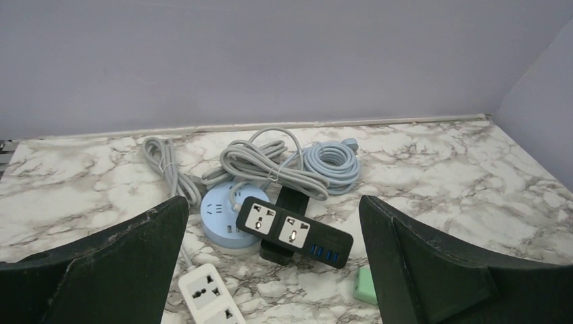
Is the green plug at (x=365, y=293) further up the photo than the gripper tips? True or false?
False.
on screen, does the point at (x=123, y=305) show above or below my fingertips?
In the image, the point at (x=123, y=305) is below the fingertips.
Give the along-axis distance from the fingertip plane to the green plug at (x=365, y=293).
Looks like 4.0cm.
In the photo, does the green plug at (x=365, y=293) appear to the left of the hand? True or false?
False.
